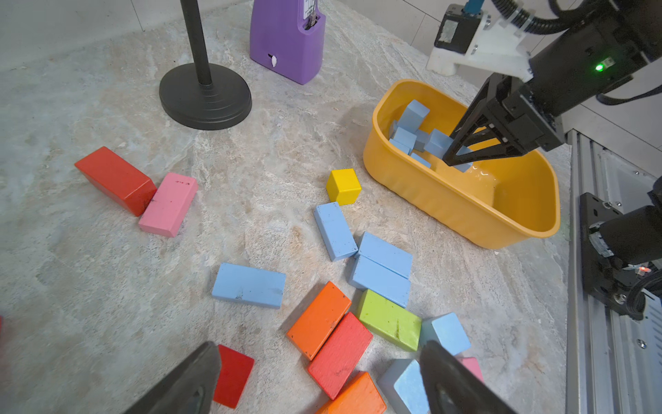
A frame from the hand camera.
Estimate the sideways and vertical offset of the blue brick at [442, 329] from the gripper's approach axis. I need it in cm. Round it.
Right by 11 cm, down by 9 cm.
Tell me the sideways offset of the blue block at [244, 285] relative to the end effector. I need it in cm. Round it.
Left by 7 cm.
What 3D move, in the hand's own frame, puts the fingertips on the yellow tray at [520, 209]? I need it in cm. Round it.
Right by 26 cm, down by 4 cm, forward by 21 cm.
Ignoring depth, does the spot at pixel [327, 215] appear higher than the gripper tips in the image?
Yes.
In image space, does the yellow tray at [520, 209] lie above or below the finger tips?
Above.
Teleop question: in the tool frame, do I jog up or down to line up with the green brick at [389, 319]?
Down.
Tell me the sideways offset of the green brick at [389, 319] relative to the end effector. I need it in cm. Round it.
Right by 6 cm.
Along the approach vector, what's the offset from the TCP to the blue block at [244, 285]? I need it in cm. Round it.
9 cm.
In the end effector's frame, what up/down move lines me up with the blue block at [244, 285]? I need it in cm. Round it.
Down by 5 cm.
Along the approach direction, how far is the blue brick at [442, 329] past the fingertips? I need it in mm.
77 mm.
